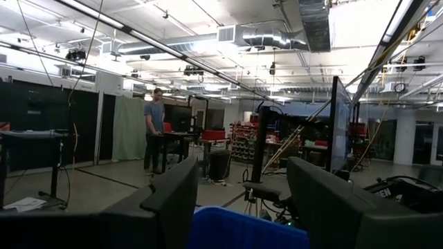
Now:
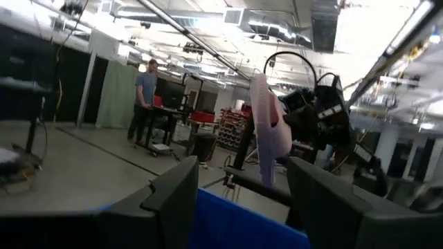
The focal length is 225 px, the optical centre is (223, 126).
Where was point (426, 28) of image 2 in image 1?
[419, 9]
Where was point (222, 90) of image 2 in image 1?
[228, 105]
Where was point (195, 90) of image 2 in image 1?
[202, 110]
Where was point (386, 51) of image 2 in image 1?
[382, 40]
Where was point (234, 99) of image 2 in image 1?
[241, 112]
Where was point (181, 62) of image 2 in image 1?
[184, 85]
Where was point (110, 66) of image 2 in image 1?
[117, 100]
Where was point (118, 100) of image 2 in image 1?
[129, 132]
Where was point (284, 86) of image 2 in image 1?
[289, 91]
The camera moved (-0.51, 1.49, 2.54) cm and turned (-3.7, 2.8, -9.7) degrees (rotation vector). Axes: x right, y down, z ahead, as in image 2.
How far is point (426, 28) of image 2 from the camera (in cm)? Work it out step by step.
In image 1: (419, 9)
Lens distortion: small
With the camera's turn undone = (419, 9) rotated by (3.7, -2.8, 9.7) degrees = (424, 29)
Disparity in x = 424 − 426 = -2 px, too small to triangulate
Depth ≈ 181.2 cm
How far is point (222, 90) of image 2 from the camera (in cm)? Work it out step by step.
In image 1: (228, 105)
Lens distortion: small
With the camera's turn undone = (228, 105) rotated by (3.7, -2.8, 9.7) degrees = (222, 91)
Disparity in y = 91 − 90 = 1 px, too small to triangulate
Depth ≈ 554.4 cm
